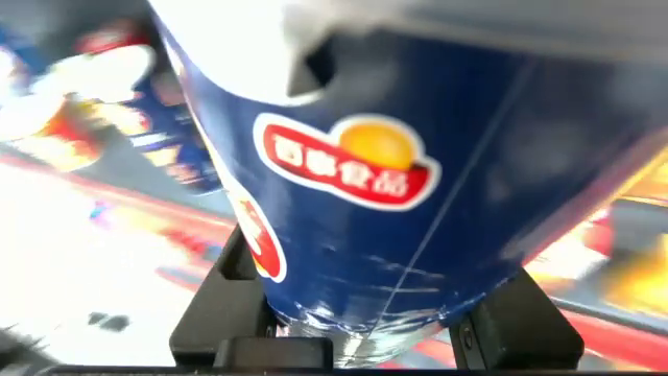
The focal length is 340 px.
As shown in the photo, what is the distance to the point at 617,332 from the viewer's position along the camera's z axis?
1.066ft

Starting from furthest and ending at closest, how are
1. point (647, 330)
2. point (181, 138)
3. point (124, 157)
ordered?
1. point (124, 157)
2. point (181, 138)
3. point (647, 330)

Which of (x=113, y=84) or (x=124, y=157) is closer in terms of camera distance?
(x=113, y=84)

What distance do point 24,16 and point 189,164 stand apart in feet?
2.276

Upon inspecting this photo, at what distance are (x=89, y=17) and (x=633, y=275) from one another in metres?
0.953

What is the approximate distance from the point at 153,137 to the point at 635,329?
541 millimetres

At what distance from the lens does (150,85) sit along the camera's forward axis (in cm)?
38.1

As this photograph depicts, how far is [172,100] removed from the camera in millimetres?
411

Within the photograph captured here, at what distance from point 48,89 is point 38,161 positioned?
5.76 inches

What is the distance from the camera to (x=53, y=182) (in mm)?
598

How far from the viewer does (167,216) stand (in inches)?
19.64

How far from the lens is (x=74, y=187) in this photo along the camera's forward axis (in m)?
0.575

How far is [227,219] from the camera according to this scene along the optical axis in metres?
0.473

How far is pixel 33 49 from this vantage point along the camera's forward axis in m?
0.770

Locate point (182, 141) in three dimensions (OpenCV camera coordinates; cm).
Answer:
(-19.3, -6.0, 44.1)

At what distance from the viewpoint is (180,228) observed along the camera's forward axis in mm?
506

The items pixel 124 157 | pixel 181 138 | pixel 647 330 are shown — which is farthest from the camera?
pixel 124 157

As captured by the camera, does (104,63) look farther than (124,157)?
No

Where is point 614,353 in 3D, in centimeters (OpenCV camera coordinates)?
(27.7, 16.2, 33.6)

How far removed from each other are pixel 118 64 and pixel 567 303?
20.40 inches

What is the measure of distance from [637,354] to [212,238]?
0.502 meters

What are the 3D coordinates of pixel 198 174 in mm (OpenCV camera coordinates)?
(-188, -19, 484)
